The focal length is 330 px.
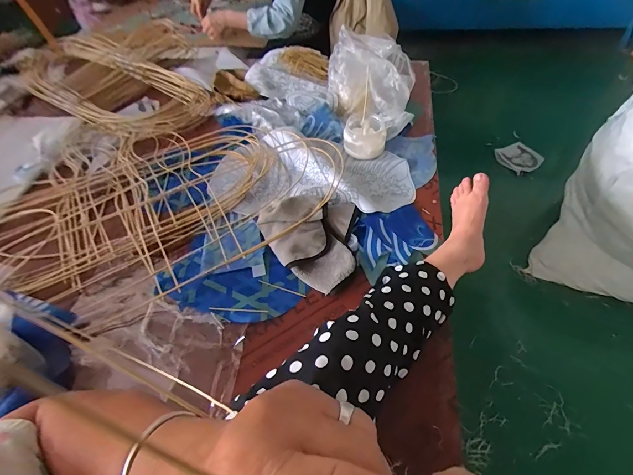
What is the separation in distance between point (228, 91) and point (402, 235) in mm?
704

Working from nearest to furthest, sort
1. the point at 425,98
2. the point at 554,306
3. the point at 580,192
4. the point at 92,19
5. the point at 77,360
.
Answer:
the point at 77,360 < the point at 425,98 < the point at 580,192 < the point at 554,306 < the point at 92,19

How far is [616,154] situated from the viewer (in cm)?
107.0

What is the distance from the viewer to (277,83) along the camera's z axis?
1.078 metres

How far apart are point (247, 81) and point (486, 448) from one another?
1.422 m

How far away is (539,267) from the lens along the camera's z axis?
135.4 cm

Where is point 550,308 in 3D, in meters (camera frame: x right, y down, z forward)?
(1.124, 0.342, 1.532)

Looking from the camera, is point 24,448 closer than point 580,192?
Yes

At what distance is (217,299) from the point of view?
2.270 ft

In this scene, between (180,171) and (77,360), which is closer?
(77,360)

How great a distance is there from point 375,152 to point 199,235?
0.490 metres

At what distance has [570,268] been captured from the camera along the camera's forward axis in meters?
1.260

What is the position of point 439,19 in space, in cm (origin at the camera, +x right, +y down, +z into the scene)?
(86.3, -151.0, 233.9)

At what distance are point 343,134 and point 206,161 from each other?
384mm

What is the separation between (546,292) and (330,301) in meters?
1.440

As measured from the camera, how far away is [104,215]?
0.842 m

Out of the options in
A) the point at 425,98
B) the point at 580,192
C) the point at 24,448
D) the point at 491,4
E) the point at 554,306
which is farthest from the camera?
the point at 491,4

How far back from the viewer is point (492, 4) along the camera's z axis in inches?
88.22

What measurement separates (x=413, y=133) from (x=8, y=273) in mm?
1042

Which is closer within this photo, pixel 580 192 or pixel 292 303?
pixel 292 303

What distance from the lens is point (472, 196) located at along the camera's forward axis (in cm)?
66.9

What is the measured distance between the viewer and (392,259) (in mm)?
707

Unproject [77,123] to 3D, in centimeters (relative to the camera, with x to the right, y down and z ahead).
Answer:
(-78.9, -37.7, 115.2)
